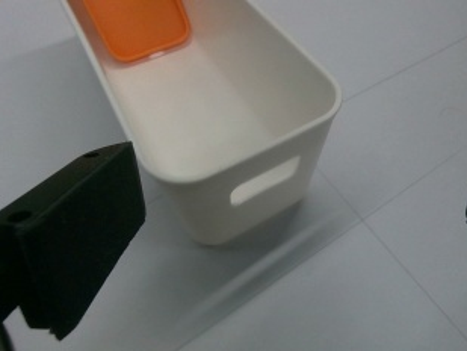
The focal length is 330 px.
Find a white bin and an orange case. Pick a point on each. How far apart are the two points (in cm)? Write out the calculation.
White bin: pixel (227, 103), depth ~ 27.3 cm
Orange case: pixel (142, 26), depth ~ 28.7 cm
Gap in the image plane ~ 10.6 cm
Depth gap = 28.7 - 27.3 = 1.4 cm
Distance = sqrt(gap in the image plane**2 + depth gap**2) = sqrt(10.6**2 + 1.4**2) = 10.7 cm
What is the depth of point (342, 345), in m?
0.186
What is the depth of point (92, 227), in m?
0.070
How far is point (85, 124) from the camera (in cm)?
25.6
